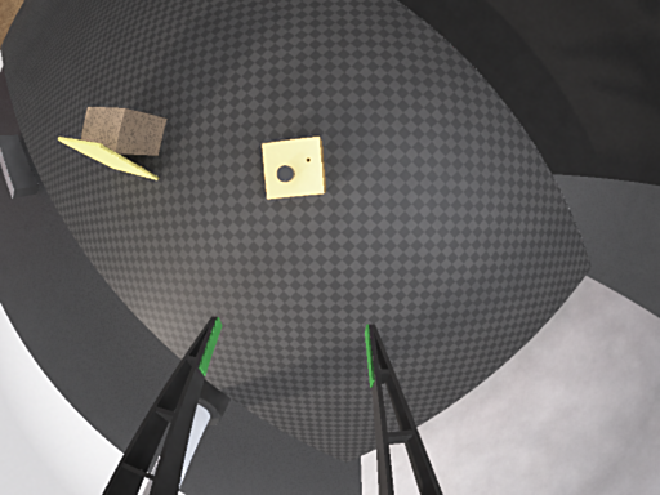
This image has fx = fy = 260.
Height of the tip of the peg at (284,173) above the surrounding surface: 10 mm
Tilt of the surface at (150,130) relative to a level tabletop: 90 degrees
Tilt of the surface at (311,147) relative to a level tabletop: 0 degrees
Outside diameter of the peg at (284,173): 17 mm
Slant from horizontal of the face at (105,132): 0 degrees
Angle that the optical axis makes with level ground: 75 degrees
